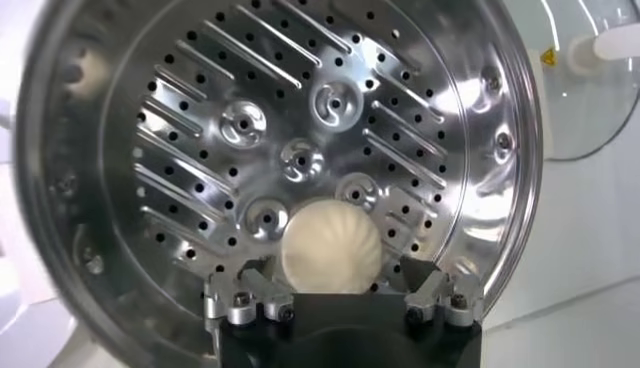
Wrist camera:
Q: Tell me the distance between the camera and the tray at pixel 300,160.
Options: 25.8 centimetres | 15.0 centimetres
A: 25.8 centimetres
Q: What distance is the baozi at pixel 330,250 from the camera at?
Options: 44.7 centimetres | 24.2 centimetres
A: 24.2 centimetres
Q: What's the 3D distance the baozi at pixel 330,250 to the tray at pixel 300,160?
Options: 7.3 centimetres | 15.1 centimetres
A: 7.3 centimetres
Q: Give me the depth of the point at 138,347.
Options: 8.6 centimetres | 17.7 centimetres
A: 17.7 centimetres
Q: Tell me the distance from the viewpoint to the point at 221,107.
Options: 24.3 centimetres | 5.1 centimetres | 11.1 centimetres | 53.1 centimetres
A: 24.3 centimetres
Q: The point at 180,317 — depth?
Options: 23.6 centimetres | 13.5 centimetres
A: 23.6 centimetres
